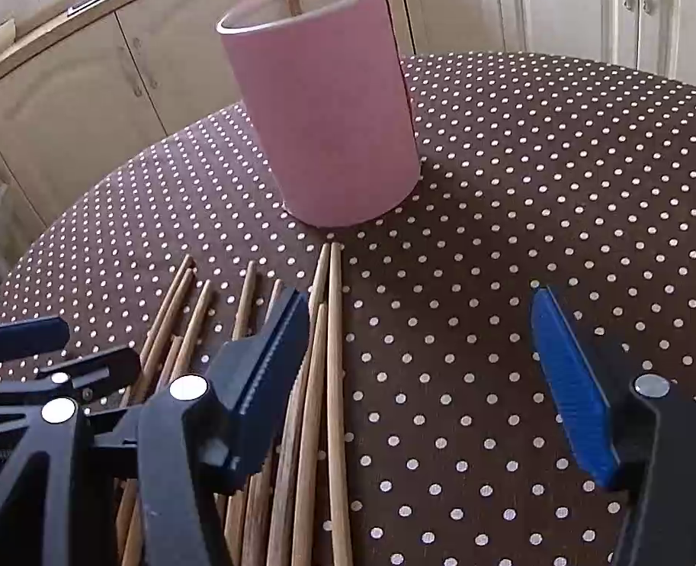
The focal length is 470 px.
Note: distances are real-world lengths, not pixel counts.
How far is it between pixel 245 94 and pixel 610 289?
18.0cm

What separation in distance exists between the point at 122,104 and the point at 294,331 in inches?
45.90

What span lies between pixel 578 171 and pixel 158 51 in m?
1.115

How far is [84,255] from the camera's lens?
285mm

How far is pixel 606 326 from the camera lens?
0.159 m

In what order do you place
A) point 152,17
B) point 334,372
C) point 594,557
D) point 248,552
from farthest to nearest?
point 152,17 → point 334,372 → point 248,552 → point 594,557

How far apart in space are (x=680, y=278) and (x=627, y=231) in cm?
3.5

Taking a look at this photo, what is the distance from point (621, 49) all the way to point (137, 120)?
3.903 ft

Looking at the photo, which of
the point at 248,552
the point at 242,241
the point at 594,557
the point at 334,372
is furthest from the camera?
the point at 242,241

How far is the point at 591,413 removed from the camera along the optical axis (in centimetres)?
7.6

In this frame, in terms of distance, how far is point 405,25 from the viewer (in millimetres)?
1348

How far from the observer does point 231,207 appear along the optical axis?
0.908 ft

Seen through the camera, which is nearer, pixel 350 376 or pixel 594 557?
pixel 594 557

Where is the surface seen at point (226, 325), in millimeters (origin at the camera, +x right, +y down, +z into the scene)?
(-57, 21, 216)

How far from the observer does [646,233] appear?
7.00 inches

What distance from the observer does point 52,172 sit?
1.010 metres

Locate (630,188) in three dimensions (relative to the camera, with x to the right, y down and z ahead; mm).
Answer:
(136, -41, 196)

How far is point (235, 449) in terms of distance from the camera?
7.9 cm

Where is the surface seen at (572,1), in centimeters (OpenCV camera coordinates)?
(49.8, -61.8, 83.1)

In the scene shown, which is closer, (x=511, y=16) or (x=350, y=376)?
(x=350, y=376)

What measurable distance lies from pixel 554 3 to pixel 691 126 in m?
0.915

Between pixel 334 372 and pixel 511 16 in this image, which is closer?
pixel 334 372

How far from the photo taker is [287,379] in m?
0.105
